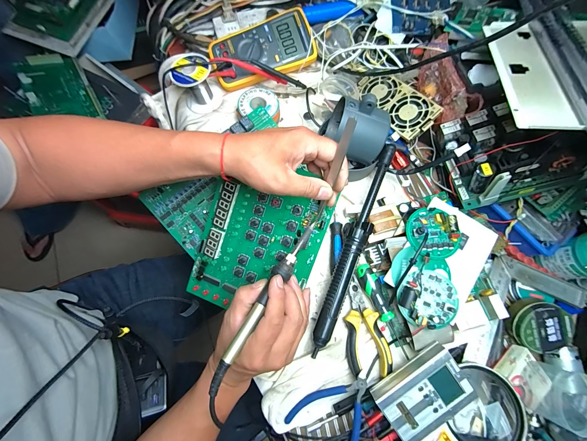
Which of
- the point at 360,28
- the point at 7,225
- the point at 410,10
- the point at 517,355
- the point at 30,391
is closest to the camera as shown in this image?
the point at 30,391

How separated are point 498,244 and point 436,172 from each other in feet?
0.47

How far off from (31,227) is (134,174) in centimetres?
104.3

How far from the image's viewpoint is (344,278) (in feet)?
1.10

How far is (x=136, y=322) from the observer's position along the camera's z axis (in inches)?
17.55

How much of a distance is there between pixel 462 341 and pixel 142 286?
520mm

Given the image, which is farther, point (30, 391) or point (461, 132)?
point (461, 132)

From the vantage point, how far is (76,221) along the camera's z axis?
102.4 centimetres

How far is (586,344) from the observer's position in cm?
35.7

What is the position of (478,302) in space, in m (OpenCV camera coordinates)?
(0.243, 0.107, 0.335)

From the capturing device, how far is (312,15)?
47.9cm

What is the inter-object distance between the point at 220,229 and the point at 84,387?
0.23 meters

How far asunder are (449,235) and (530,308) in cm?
13.9

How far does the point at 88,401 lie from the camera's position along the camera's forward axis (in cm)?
29.7

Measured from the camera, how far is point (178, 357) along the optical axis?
50.4 cm

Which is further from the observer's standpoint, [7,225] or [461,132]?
[7,225]

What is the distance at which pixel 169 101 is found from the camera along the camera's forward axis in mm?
454

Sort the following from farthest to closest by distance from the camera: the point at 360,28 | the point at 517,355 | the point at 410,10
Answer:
the point at 360,28 → the point at 410,10 → the point at 517,355

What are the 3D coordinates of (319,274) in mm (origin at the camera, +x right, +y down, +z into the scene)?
(39, 79, 380)

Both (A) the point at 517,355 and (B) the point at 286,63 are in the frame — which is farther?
(B) the point at 286,63

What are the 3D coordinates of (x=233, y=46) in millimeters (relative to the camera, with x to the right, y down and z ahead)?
(-104, -300, 441)

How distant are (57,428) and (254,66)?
524 millimetres

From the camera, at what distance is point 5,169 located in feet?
0.76
